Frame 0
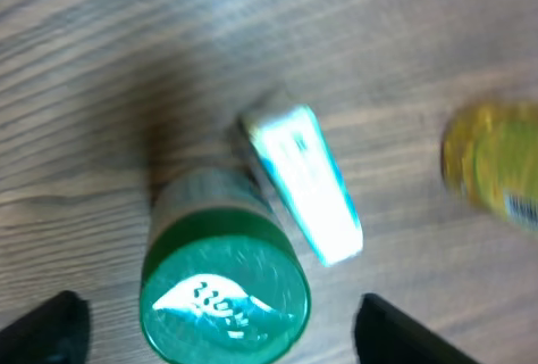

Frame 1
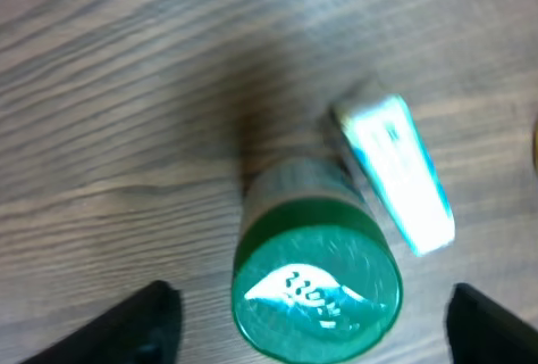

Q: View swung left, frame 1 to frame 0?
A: no
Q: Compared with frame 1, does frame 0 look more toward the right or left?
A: right
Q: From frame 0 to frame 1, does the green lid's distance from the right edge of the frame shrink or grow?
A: shrink
